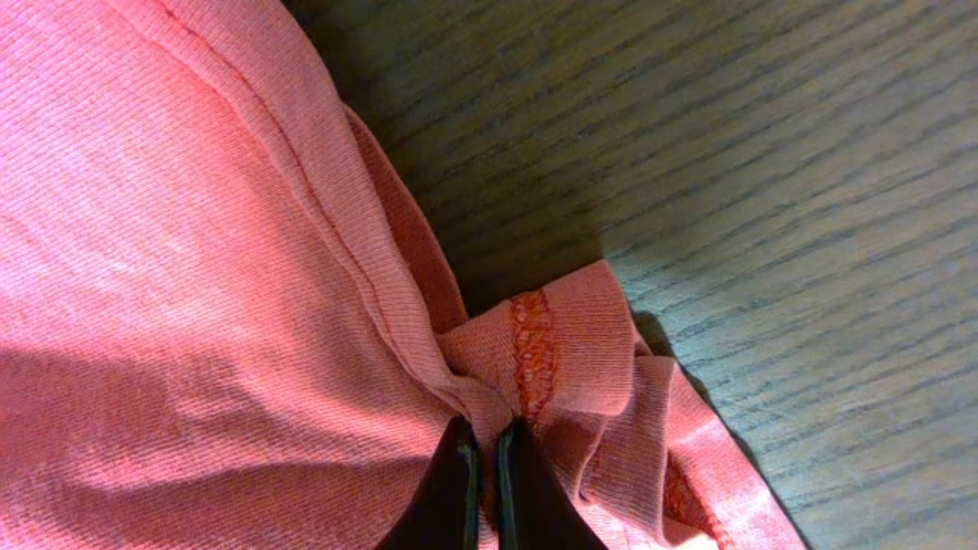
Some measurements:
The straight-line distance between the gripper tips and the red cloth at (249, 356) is 4.9 centimetres.
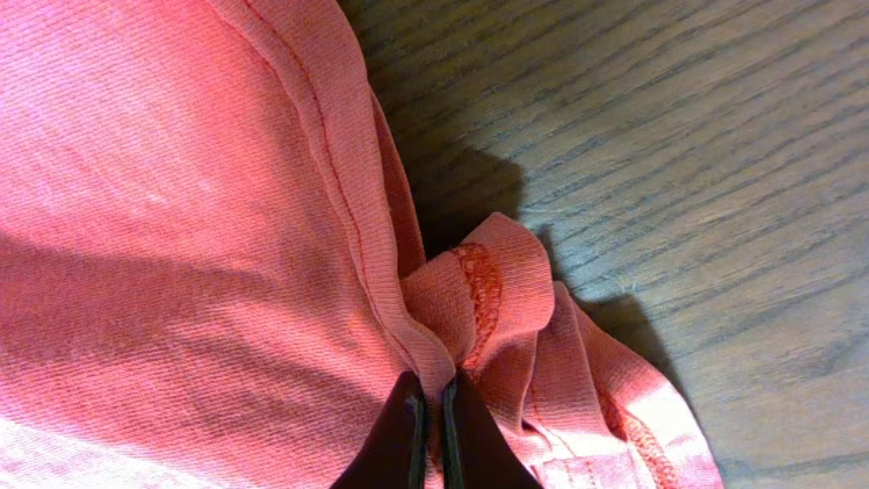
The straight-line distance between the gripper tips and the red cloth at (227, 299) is 5.2 centimetres.
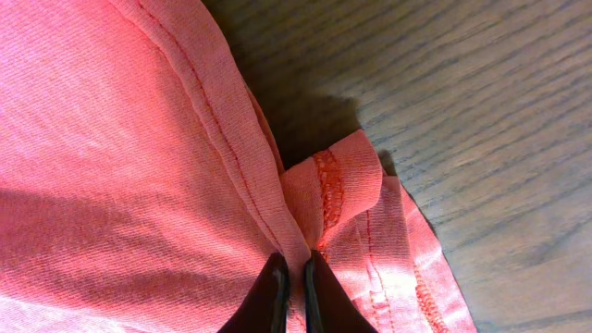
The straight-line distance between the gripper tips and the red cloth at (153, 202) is 5.4 centimetres.
